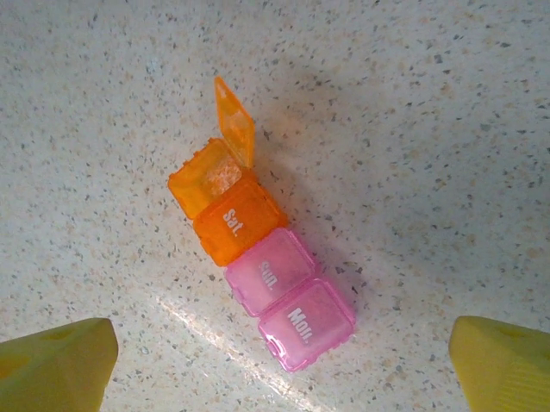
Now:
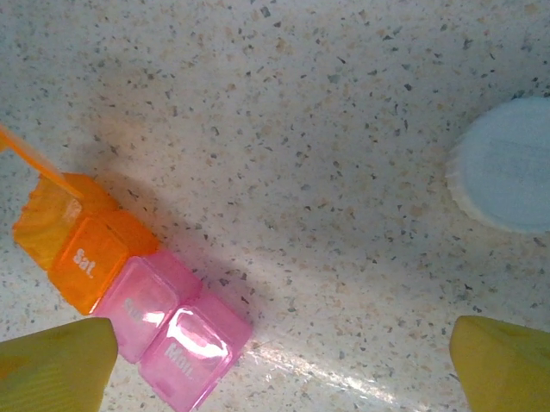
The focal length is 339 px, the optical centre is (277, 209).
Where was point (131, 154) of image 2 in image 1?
[282, 142]
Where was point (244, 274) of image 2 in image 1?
[360, 268]
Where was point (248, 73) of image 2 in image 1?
[409, 104]
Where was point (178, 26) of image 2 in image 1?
[355, 49]
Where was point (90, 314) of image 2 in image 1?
[226, 266]
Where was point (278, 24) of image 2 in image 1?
[447, 71]
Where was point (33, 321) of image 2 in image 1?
[143, 260]
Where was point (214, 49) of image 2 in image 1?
[383, 76]
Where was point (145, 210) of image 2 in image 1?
[281, 192]
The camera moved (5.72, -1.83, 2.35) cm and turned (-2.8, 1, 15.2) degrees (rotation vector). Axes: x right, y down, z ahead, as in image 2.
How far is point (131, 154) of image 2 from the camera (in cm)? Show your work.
Same point in image 1: (282, 142)
Lens distortion: small
Without the rotation = (282, 142) rotated by (2.8, -1, -15.2) degrees = (256, 127)
Disparity in x = 256 - 131 = 125 px
Pixels from centre = 256 - 277 = -21 px
Depth = (focal length * move right - pixels from centre * move ahead) / disparity = (339 * 5.72 - (-21) * 2.35) / 125 = (1939.08 - (-49.35)) / 125 = 1988.43 / 125 = 15.9 cm
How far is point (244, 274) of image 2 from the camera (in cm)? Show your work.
Same point in image 1: (360, 268)
Lens distortion: small
Without the rotation = (360, 268) rotated by (2.8, -1, -15.2) degrees = (364, 228)
Disparity in x = 364 - 244 = 120 px
Pixels from centre = 364 - 277 = 87 px
Depth = (focal length * move right - pixels from centre * move ahead) / disparity = (339 * 5.72 - 87 * 2.35) / 120 = (1939.08 - 204.45) / 120 = 1734.63 / 120 = 14.5 cm
